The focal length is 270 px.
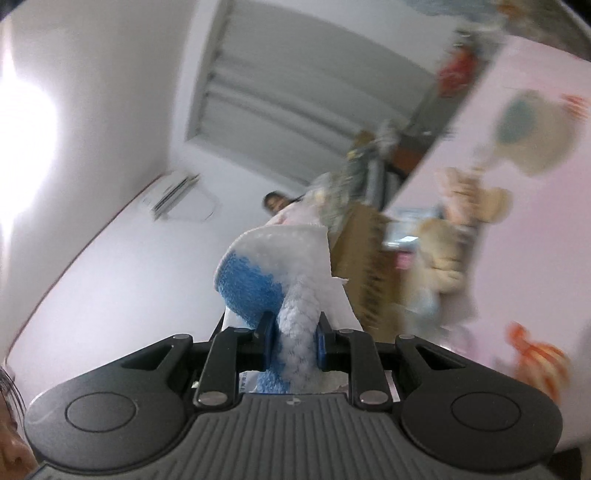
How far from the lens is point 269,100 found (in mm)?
2870

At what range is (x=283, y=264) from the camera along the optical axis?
13.6cm

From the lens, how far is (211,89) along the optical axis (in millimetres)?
2916

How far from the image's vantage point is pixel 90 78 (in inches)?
55.79

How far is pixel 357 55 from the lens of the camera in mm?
2195

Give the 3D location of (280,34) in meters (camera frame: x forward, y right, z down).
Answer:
(2.236, -0.145, -2.305)

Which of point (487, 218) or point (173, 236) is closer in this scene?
point (487, 218)

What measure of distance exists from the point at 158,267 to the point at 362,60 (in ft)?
9.87

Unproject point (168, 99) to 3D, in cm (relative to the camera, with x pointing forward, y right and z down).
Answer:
(262.8, -146.6, -179.8)

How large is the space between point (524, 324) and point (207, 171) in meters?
3.67

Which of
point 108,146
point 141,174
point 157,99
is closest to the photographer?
point 108,146

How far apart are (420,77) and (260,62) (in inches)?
68.24

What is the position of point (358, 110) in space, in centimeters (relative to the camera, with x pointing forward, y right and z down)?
(262.8, 68.9, -153.3)

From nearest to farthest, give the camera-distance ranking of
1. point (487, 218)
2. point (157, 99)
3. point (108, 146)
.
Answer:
point (487, 218) < point (108, 146) < point (157, 99)

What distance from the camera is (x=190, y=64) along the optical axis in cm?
241.3

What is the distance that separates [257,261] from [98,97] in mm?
2617

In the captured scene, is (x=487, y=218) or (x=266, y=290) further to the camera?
(x=487, y=218)

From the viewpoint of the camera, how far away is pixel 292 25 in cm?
212.8

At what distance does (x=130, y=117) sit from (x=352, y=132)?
241.3 centimetres

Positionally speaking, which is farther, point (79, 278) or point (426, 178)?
point (79, 278)

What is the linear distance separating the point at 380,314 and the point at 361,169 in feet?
2.99

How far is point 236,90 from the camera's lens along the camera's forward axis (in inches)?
112.81

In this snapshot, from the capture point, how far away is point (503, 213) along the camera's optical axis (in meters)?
0.25
